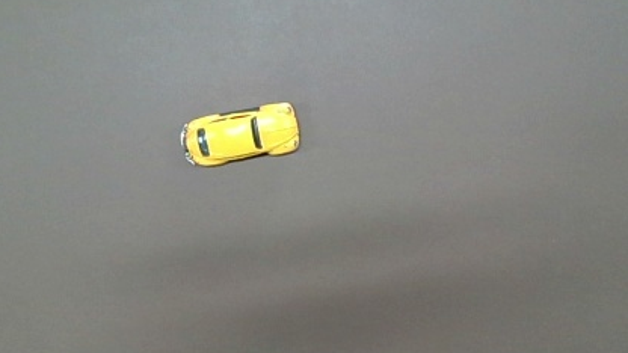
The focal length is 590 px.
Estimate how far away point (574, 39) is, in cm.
55.3
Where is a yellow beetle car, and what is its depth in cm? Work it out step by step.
Position in the image: (222, 138)
Edge pixels: (181, 144), (297, 125)
Size in pixels = sqrt((297 - 181)**2 + (144 - 125)**2) = 118 px
Physical size ~ 11.1 cm
Distance from the camera = focal length * physical size / size in pixels = 590 * 11.1 / 118 = 55.5 cm
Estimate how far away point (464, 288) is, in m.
0.595
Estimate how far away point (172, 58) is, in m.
0.551
